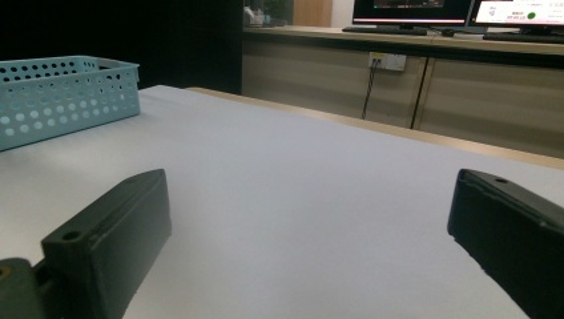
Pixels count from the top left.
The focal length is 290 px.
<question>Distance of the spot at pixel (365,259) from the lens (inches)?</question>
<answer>The spot at pixel (365,259) sits about 8 inches away.</answer>
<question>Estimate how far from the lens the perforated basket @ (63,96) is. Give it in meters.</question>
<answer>Close to 0.40 meters.</answer>
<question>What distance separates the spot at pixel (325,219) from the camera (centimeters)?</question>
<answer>It's roughly 26 centimeters from the lens.</answer>
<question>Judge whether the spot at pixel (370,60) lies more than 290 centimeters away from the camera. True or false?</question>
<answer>False.</answer>
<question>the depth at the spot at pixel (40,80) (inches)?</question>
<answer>Close to 15 inches.</answer>
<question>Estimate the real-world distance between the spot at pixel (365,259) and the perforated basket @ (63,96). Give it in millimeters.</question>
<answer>My estimate is 443 millimeters.</answer>
